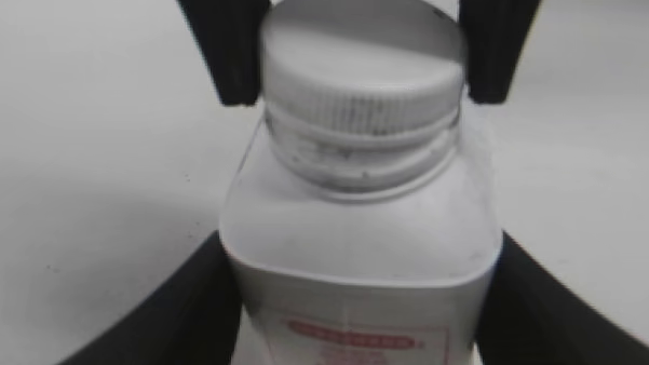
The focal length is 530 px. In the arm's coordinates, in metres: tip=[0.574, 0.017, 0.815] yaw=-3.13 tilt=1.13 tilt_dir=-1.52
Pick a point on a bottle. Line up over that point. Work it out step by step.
Bottle: pixel (361, 234)
Spot straight below the gripper: (357, 274)
Error right in the picture ≈ 0.004 m
Error up in the picture ≈ -0.010 m (as if seen from straight overhead; perspective puts the point's pixel above the landing spot)
Picture right, in the arm's axes = (cos(yaw), sin(yaw)) = (cos(-3.13), sin(-3.13)) = (-1.000, -0.012)
Picture up, in the arm's axes = (-sin(yaw), cos(yaw)) = (0.012, -1.000)
Move = error right · picture right + error up · picture up = 0.004 · (-1.000, -0.012) + (-0.010) · (0.012, -1.000) = (-0.004, 0.010) m
Target = tip + move = (0.574, 0.017) + (-0.004, 0.010) = (0.570, 0.027) m
Distance to move = √((-0.004)² + 0.010²) = 0.011 m
Lined up already (within 0.02 m)? 0.011 < 0.02, so yes
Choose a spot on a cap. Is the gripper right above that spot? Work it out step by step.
Cap: pixel (363, 62)
Spot straight below the gripper: (357, 274)
Error right in the picture ≈ 0.006 m
Error up in the picture ≈ 0.006 m
Picture right, in the arm's axes = (cos(yaw), sin(yaw)) = (cos(-3.13), sin(-3.13)) = (-1.000, -0.012)
Picture up, in the arm's axes = (-sin(yaw), cos(yaw)) = (0.012, -1.000)
Move = error right · picture right + error up · picture up = 0.006 · (-1.000, -0.012) + 0.006 · (0.012, -1.000) = (-0.006, -0.006) m
Target = tip + move = (0.574, 0.017) + (-0.006, -0.006) = (0.568, 0.011) m
Distance to move = √((-0.006)² + (-0.006)²) = 0.008 m
Lined up (within 0.02 m)? 0.008 < 0.02, so yes
